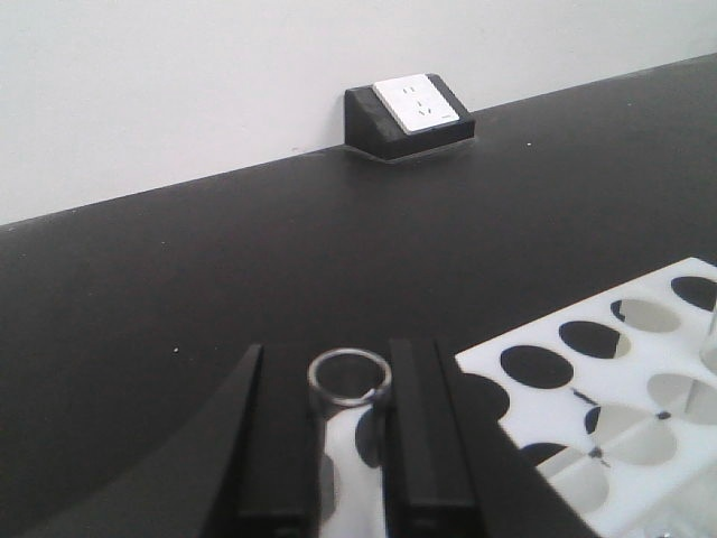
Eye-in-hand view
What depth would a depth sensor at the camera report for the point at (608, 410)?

Roughly 16.7 cm.

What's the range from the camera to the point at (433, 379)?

Roughly 10.9 cm.

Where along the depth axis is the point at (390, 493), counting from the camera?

Roughly 8.8 cm.

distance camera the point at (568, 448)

Roughly 15.5 cm.

